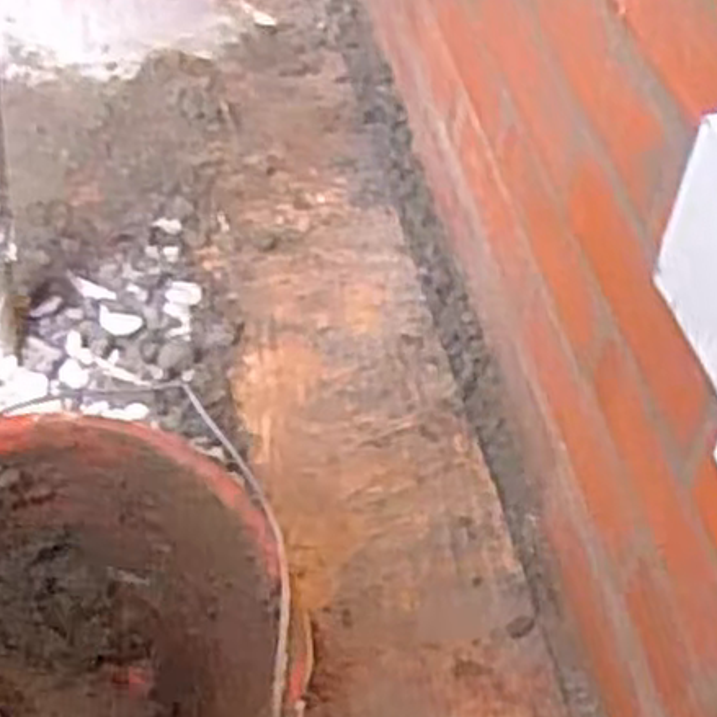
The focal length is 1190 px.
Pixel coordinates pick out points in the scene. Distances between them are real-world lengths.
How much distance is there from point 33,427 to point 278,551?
0.142m

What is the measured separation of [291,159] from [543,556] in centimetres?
48.2

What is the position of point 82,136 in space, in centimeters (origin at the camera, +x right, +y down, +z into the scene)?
(-26.3, -21.2, 113.5)

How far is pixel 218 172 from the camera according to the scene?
1116 millimetres

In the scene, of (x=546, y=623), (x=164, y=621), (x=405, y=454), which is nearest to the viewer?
(x=164, y=621)

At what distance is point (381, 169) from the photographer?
1143 millimetres

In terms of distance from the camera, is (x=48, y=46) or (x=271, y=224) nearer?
(x=271, y=224)

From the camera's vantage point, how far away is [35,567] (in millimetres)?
680

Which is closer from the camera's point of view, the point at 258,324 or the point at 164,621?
the point at 164,621

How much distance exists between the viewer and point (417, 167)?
1140 mm

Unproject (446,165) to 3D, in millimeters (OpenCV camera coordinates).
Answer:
(76, -165, 1026)

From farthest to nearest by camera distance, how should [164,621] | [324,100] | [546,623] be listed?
[324,100] → [546,623] → [164,621]

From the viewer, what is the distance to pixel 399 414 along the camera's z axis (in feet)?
3.037

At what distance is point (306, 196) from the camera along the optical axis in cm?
110.4

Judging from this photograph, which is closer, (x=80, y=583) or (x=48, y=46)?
(x=80, y=583)

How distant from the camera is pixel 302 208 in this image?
42.99 inches

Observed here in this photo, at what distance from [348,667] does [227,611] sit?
0.135 metres

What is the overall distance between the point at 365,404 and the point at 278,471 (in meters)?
0.092

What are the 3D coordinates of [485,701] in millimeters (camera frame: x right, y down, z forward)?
(80, 215, 747)

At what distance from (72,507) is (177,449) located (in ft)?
0.260

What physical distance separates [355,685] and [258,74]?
2.301 feet

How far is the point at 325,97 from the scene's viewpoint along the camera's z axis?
3.936ft

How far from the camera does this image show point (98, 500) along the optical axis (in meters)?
0.653
